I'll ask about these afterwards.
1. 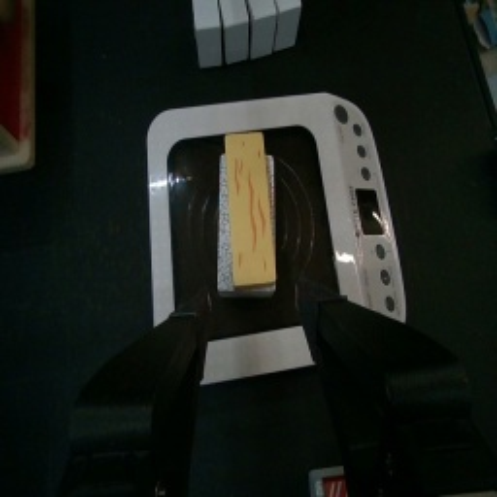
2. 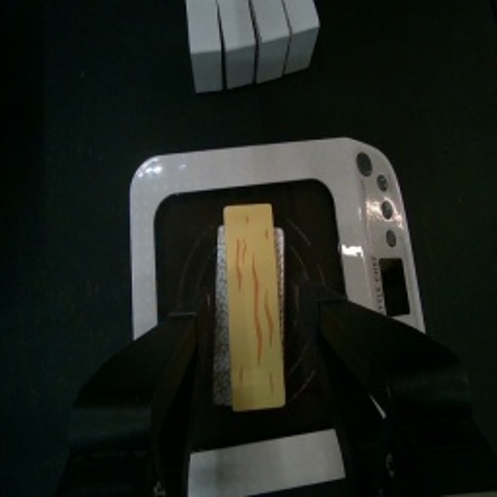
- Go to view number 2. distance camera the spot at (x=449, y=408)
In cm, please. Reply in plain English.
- Estimated at 7.2 centimetres.
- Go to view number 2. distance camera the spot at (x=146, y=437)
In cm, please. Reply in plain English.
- Close to 6.9 centimetres.
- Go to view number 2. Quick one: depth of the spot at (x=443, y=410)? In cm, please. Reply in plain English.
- I'd estimate 7.2 centimetres.
